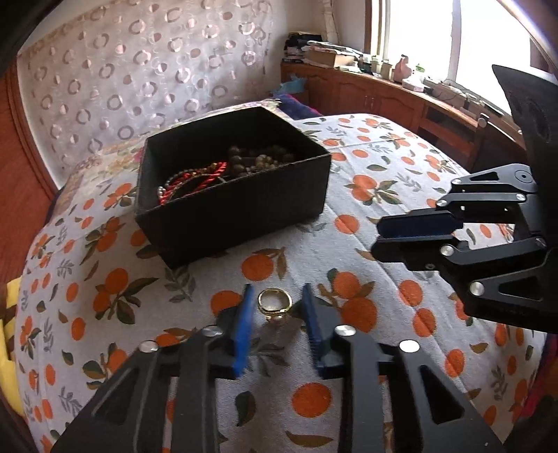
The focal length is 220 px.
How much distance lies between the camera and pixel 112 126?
1268mm

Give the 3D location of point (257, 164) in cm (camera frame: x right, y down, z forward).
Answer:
(-1.8, -6.2, 17.5)

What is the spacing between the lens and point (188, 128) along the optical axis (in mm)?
183

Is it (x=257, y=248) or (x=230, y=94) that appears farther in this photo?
(x=230, y=94)

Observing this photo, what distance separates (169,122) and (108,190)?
1864mm

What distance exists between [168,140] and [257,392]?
0.225 meters

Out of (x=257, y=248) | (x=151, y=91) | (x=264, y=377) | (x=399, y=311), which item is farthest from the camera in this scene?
(x=151, y=91)

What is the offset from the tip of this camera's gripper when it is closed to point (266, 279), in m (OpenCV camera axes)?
(-0.007, -0.007, 0.008)

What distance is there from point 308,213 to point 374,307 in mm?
84

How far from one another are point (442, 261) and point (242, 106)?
1363 mm

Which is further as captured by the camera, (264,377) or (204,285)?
(204,285)

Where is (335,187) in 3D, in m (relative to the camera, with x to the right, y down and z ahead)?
(0.055, -0.048, 0.198)

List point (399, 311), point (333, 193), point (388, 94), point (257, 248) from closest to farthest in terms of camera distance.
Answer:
1. point (399, 311)
2. point (257, 248)
3. point (333, 193)
4. point (388, 94)

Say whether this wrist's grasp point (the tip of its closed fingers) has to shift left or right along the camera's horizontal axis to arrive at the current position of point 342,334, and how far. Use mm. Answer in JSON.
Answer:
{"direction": "right", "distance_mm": 24}

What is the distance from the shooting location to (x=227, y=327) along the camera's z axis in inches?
3.19

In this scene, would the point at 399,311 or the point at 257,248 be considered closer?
the point at 399,311

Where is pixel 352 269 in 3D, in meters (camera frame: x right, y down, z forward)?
(0.051, 0.023, 0.141)

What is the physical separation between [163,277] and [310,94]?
197.3 cm

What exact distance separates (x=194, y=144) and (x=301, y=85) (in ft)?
5.982

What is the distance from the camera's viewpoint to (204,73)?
1.413 metres

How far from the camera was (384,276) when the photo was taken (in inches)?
5.38

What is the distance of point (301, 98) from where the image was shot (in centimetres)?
158.7

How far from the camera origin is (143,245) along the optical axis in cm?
15.7

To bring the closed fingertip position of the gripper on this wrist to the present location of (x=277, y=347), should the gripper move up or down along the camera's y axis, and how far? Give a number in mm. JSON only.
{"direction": "down", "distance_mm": 28}

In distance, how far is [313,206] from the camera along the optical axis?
0.159m

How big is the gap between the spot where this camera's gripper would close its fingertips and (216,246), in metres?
0.053

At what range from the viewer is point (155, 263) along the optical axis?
0.146 m
